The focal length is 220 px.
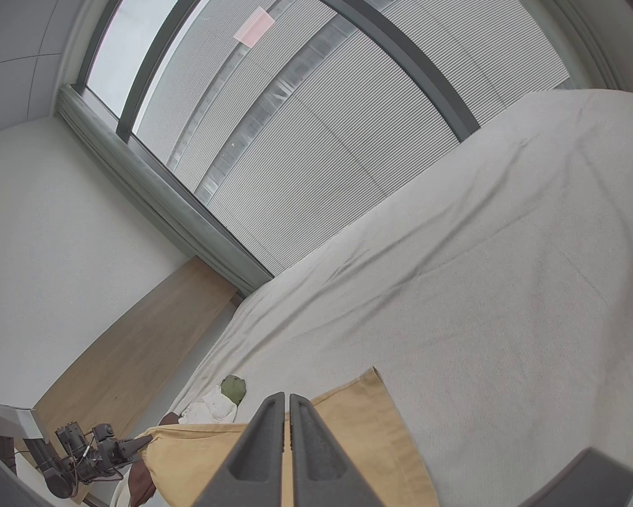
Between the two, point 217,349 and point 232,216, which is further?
point 232,216

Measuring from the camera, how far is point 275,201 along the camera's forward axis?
1.257 m

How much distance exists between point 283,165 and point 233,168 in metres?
0.318

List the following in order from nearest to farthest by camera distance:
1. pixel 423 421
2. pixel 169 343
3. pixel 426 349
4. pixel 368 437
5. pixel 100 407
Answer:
1. pixel 423 421
2. pixel 368 437
3. pixel 426 349
4. pixel 100 407
5. pixel 169 343

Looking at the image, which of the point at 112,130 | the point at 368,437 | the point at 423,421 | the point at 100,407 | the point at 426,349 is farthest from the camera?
the point at 112,130

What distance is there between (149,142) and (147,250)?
0.802m

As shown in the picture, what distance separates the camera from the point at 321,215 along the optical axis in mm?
1234

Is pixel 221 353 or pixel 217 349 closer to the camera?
pixel 221 353

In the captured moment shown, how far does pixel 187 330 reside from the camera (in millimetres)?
1031

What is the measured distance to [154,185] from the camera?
3.736ft

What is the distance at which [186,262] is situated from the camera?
4.227 feet

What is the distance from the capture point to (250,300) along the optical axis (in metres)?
1.259

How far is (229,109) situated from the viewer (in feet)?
3.503

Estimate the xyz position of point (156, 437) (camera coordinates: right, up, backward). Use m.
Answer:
(-0.266, -0.309, -0.230)

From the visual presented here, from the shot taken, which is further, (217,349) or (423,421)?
(217,349)

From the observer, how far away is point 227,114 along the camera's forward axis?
3.547 ft

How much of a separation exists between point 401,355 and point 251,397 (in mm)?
361

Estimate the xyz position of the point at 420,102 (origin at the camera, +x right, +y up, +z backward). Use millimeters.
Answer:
(503, 714, -904)

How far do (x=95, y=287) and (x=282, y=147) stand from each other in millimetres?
1269

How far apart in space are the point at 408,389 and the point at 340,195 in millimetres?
1050

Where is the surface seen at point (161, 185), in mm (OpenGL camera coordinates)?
(-955, 456, -1157)

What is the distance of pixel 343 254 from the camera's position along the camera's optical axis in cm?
77.8

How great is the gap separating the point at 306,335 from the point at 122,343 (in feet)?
3.123
